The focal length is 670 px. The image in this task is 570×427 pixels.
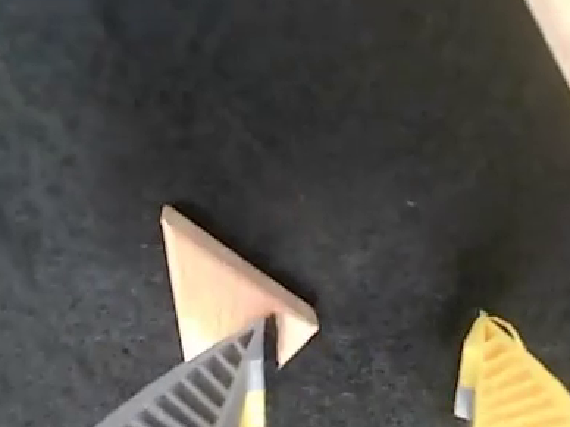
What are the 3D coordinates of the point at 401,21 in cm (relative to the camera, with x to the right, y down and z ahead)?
(1.8, -2.9, 10.1)

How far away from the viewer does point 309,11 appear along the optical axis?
3.95 inches

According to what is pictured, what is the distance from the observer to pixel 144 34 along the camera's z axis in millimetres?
101

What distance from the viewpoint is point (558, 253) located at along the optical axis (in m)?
0.119

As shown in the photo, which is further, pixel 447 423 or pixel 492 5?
pixel 447 423

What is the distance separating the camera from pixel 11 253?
115 mm

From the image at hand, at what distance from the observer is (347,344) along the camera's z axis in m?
0.126

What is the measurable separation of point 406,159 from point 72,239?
58mm

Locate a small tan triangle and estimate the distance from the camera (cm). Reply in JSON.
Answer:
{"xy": [226, 286], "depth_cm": 11.6}

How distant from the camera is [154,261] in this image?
0.117m

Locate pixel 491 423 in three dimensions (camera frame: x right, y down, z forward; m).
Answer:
(0.030, 0.031, 0.096)

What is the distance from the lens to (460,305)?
123mm

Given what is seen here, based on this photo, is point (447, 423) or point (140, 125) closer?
point (140, 125)

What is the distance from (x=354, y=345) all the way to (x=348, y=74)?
0.052 meters

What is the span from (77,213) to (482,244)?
70mm

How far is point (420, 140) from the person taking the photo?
0.109m
